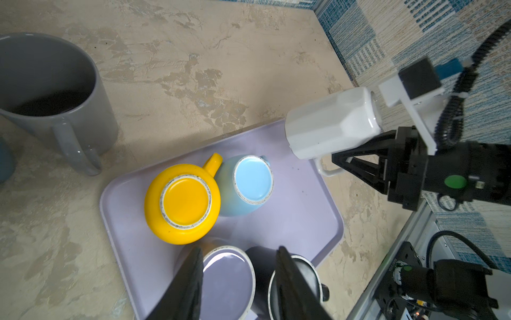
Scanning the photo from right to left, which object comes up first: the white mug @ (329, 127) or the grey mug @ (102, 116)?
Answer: the white mug
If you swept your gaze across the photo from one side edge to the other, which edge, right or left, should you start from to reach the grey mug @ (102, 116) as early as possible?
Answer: left
